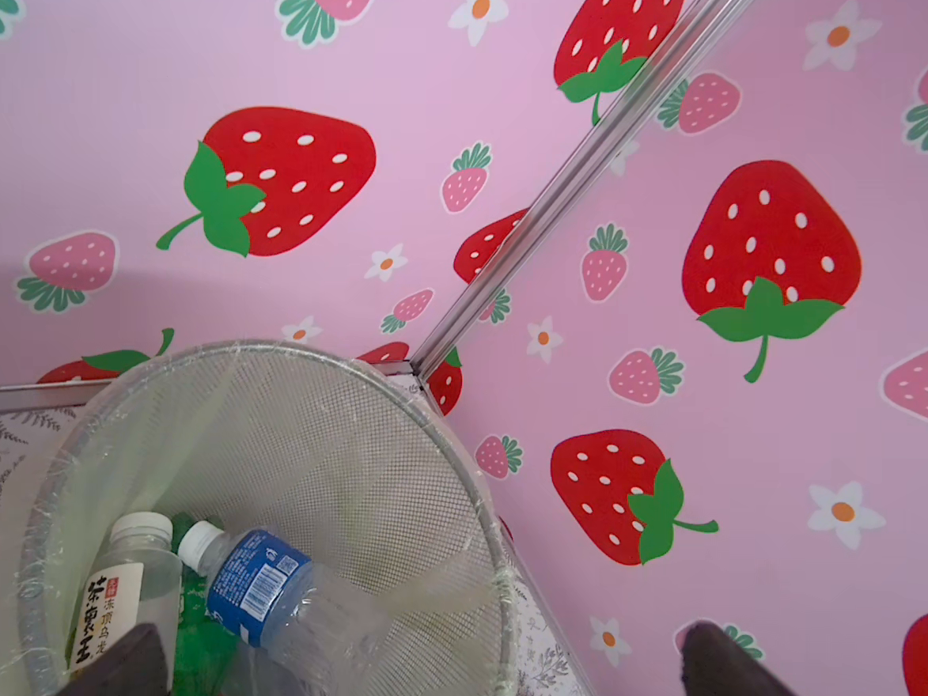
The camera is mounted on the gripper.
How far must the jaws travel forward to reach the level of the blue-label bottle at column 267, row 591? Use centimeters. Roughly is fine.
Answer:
about 16 cm
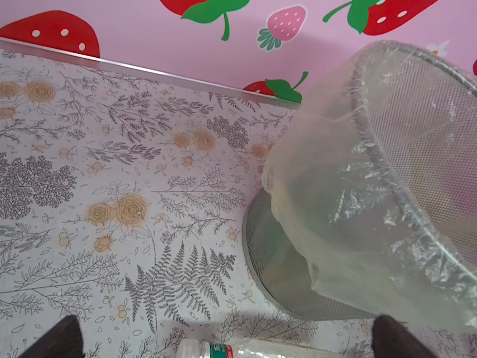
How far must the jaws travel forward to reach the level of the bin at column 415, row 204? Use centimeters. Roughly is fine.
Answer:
about 10 cm
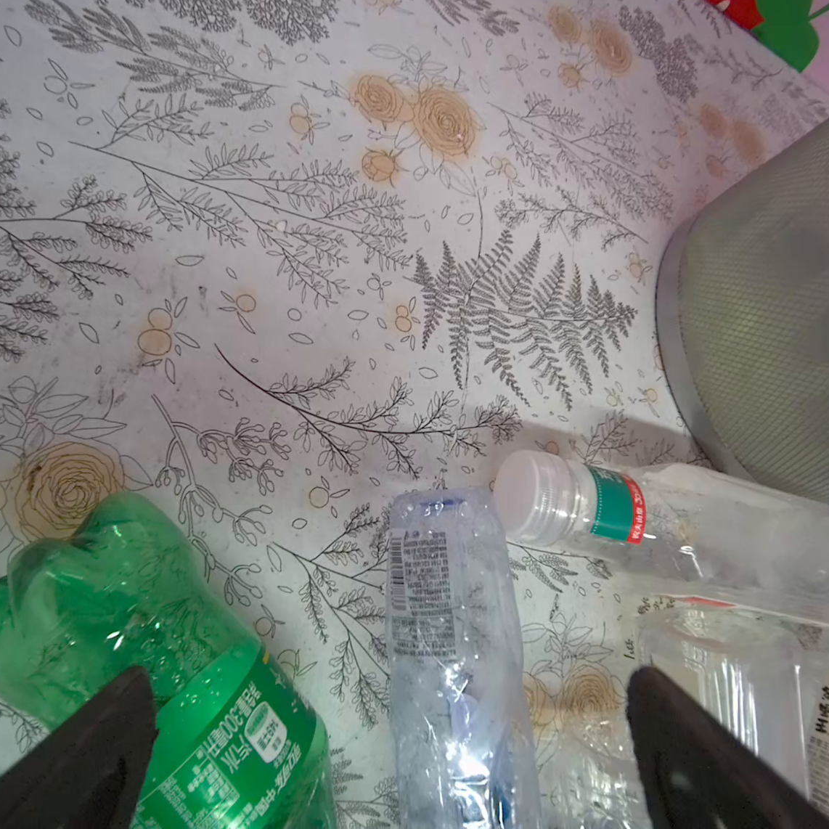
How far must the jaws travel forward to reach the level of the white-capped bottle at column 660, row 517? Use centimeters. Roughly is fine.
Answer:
about 12 cm
